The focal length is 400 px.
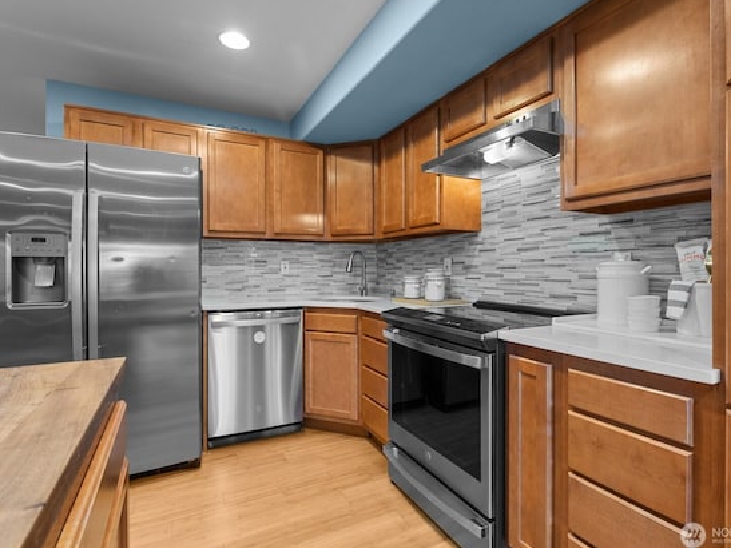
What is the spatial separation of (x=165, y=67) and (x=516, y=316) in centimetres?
264

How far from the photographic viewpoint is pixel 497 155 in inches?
76.6

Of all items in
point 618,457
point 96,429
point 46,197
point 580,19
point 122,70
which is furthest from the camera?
point 122,70

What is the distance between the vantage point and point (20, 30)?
2.23 metres

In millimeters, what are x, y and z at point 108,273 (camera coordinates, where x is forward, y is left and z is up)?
(2148, 1358, 5)

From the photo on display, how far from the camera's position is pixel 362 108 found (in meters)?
2.55

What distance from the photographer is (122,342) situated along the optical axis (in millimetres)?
2183

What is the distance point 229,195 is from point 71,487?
8.72 feet

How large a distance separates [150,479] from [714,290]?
2.67 metres

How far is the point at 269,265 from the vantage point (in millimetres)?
3393

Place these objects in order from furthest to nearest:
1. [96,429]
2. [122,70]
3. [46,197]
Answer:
[122,70]
[46,197]
[96,429]

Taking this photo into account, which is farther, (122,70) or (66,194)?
(122,70)

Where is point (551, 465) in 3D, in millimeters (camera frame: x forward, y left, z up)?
(1320, -622, -640)

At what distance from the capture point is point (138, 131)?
270 centimetres

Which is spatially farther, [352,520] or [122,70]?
[122,70]

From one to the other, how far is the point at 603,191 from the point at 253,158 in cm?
242

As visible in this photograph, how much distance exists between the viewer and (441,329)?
5.72ft

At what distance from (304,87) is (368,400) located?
222cm

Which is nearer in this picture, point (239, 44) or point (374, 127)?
point (239, 44)

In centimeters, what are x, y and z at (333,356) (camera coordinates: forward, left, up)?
(276, 22, -57)

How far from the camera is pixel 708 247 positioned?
1.32m

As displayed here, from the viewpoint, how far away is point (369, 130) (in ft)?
9.70

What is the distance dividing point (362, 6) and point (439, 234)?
1.45 m
